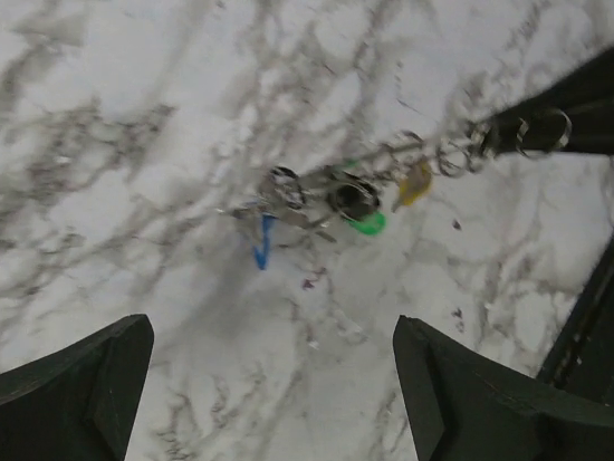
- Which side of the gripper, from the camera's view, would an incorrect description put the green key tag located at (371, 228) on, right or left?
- Left
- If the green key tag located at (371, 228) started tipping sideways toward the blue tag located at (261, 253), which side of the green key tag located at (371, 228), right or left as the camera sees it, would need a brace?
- Left
